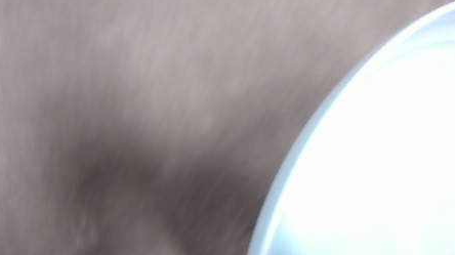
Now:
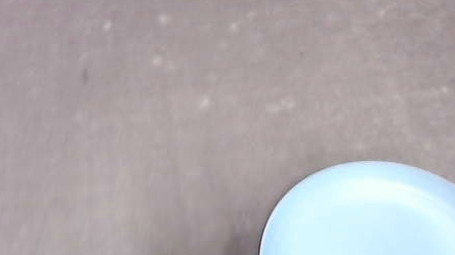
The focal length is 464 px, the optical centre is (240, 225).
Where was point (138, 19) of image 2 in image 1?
out of view
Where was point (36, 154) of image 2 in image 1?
out of view
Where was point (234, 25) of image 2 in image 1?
out of view
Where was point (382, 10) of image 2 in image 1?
out of view
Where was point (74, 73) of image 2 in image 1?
out of view
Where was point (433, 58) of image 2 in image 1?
out of view
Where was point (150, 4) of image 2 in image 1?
out of view
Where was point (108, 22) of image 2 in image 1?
out of view
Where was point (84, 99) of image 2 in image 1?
out of view
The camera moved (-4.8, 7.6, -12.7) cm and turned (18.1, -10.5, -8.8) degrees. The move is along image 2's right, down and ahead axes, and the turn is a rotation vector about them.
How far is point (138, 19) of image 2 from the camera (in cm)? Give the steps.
In image 1: out of view, so can't triangulate
Depth by eye ≈ 55.0 cm
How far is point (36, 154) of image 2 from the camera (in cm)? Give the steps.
In image 1: out of view, so can't triangulate
Depth by eye ≈ 43.2 cm
